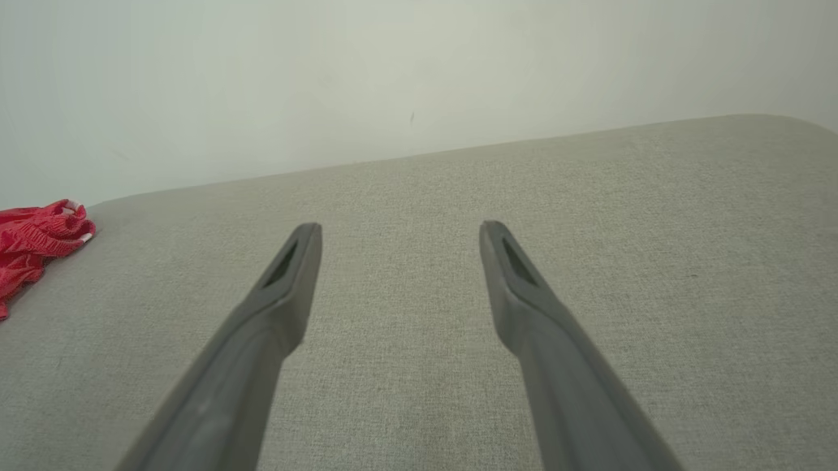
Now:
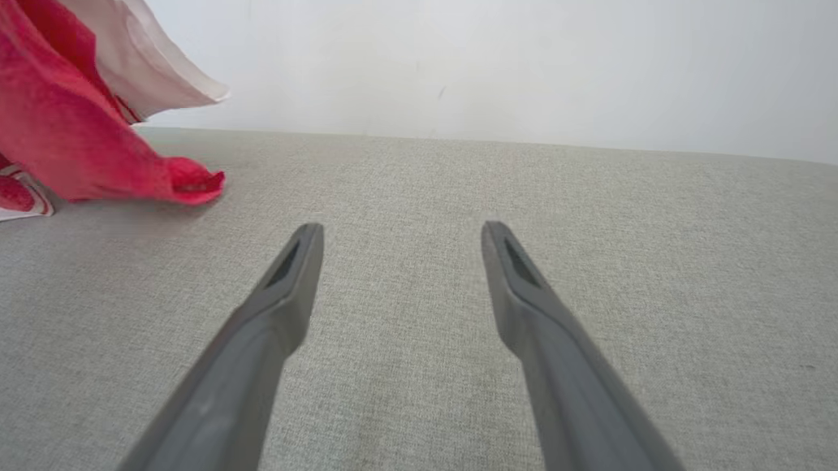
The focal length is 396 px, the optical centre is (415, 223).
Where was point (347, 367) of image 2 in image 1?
[360, 334]
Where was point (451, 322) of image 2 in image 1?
[431, 292]
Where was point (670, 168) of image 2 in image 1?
[601, 145]
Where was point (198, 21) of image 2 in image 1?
[196, 92]
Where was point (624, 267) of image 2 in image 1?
[558, 230]
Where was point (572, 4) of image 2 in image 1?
[506, 22]
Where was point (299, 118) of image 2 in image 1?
[295, 159]
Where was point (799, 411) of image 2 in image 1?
[684, 307]
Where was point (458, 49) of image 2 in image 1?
[419, 76]
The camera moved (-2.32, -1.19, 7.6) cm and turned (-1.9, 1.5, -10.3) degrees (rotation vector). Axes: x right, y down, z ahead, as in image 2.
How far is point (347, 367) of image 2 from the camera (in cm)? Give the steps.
Same point in image 1: (360, 334)
Lens distortion: small
Corrected for the turn = (360, 334) rotated by (1.9, -1.5, 10.3) degrees = (332, 308)
Shift in y = 308 − 367 = -59 px
Pixels from centre = 308 − 223 = 85 px
Depth = (focal length × move down − pixels from centre × move ahead) / shift = (396 × (-1.19) − 85 × 7.6) / (-59) = (-471.24 − 646) / (-59) = -1117.24 / (-59) = 18.9 cm
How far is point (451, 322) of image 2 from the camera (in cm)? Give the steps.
Same point in image 1: (431, 292)
Lens distortion: small
Corrected for the turn = (431, 292) rotated by (1.9, -1.5, 10.3) degrees = (409, 279)
Shift in y = 279 − 322 = -43 px
Pixels from centre = 279 − 223 = 56 px
Depth = (focal length × move down − pixels from centre × move ahead) / shift = (396 × (-1.19) − 56 × 7.6) / (-43) = (-471.24 − 425.6) / (-43) = -896.84 / (-43) = 20.9 cm
